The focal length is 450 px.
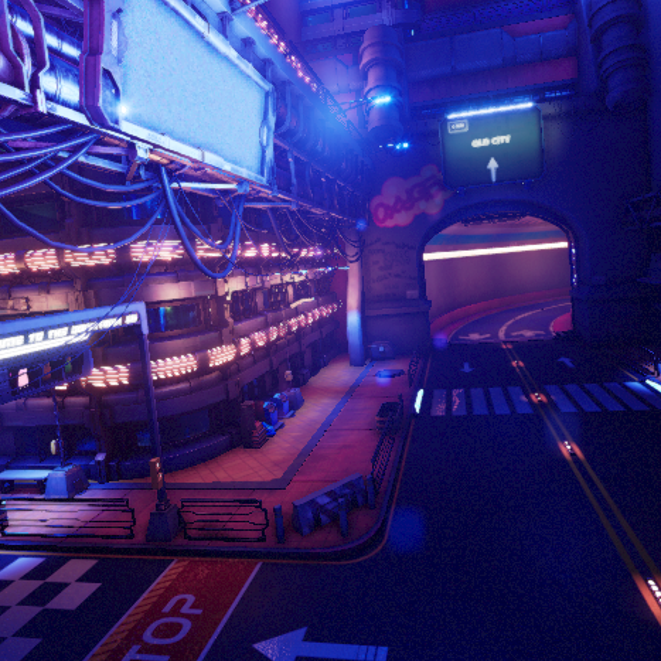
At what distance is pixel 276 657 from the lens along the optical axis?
10.2m

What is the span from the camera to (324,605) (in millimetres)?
11458

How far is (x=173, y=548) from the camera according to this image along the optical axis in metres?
14.4

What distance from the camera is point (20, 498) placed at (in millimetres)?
16140

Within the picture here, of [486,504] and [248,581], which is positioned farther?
[486,504]

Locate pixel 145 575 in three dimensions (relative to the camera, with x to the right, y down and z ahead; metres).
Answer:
(-4.99, 6.63, 13.66)

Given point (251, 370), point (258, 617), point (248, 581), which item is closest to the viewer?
point (258, 617)

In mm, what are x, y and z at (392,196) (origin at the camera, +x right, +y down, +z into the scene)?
(5205, -11099, 35893)

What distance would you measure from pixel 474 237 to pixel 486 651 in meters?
52.8

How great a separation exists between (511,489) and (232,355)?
41.7 feet

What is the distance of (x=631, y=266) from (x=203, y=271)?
32360mm

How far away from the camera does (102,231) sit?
18264mm

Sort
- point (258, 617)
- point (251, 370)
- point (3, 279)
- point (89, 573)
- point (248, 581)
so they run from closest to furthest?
point (258, 617)
point (248, 581)
point (89, 573)
point (3, 279)
point (251, 370)

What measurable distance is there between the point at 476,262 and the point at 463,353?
27.0 m

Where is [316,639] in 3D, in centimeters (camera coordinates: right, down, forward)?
(-23, 660, 1052)

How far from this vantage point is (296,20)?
43.5m

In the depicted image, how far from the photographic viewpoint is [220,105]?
11.4 meters

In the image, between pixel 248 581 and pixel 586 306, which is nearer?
pixel 248 581

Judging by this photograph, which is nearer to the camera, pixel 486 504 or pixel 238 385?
pixel 486 504

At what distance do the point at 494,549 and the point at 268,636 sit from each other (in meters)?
6.05

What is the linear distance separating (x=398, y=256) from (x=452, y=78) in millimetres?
15466

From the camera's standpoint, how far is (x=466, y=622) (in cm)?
1027

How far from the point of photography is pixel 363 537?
13540 millimetres
